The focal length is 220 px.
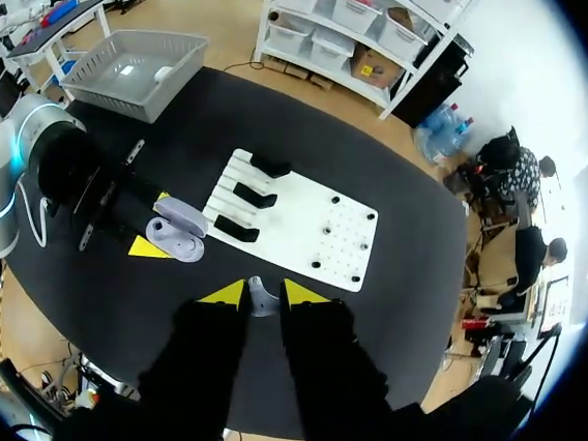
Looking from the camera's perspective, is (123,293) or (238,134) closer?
(123,293)

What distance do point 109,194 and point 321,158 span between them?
361 mm

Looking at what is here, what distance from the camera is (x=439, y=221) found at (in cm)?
47.7

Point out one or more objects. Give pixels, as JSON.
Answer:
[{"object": "small grey earbud", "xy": [257, 298]}]

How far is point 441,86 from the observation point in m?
1.14

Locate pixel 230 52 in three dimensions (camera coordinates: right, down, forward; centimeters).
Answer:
(-50.2, -140.8, 137.9)

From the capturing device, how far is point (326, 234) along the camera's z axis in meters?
0.37

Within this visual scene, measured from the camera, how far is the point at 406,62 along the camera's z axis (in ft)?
3.37

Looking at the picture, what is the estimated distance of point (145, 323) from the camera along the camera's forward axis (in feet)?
0.85

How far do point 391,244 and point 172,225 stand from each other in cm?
39.4

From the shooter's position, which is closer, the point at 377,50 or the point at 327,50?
the point at 377,50

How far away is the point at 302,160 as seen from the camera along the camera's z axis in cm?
40.1

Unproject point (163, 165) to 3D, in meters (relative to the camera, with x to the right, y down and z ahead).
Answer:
(-0.228, -0.095, 0.325)

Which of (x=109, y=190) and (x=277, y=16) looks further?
(x=277, y=16)

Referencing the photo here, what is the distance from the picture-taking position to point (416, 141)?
1637 millimetres

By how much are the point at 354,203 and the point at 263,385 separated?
364 millimetres

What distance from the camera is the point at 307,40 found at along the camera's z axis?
1.25 metres

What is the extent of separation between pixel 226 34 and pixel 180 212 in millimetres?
2217
